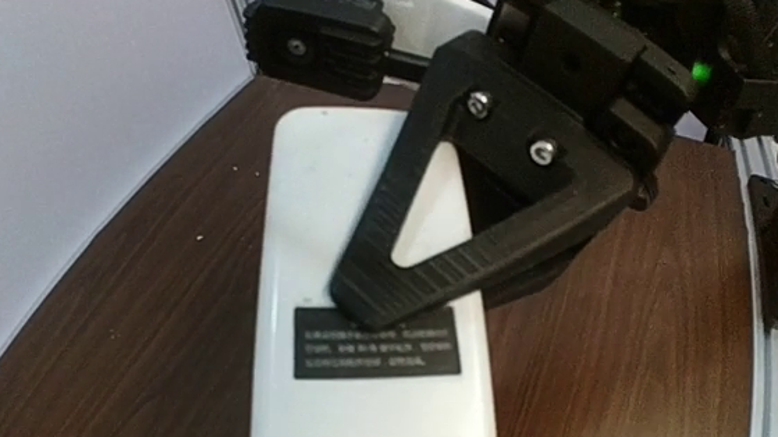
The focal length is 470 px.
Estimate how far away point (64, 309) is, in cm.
46.4
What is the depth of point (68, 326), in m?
0.446
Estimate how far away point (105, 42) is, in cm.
50.0
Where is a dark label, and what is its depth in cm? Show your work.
Pixel: (334, 348)
Endpoints: (295, 343), (457, 343)
Size in pixels = 457 − 295 = 162 px
Actual size ≈ 3.5 cm
Distance = focal length × actual size / size in pixels = 470 × 3.5 / 162 = 10.2 cm
